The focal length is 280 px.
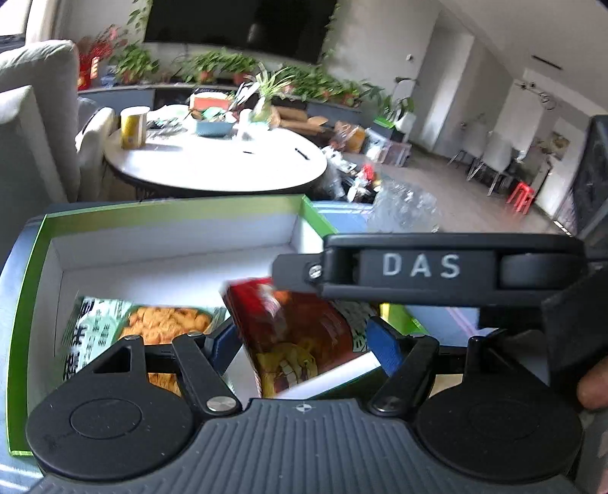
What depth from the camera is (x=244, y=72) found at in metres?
1.92

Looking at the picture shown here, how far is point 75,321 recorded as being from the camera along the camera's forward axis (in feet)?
0.49

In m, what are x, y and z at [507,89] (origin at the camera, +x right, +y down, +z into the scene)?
(3.733, -3.028, 3.548)

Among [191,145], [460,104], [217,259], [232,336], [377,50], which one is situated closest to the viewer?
[232,336]

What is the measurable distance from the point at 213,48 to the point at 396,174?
6.587ft

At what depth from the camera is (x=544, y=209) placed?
3943 millimetres

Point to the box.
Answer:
(34, 266)

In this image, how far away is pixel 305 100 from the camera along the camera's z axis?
88.69 inches

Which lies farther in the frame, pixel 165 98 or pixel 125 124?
pixel 165 98

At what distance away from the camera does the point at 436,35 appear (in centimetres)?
267.5

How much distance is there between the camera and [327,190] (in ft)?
2.88

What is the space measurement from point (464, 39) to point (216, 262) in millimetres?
4606

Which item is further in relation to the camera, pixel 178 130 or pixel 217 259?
pixel 178 130

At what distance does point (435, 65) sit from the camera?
300.7 centimetres

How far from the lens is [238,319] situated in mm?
128

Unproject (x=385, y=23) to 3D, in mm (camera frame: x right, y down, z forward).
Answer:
(871, -2454, 2186)

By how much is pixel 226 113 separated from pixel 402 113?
2376 mm

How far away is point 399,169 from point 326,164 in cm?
208.2
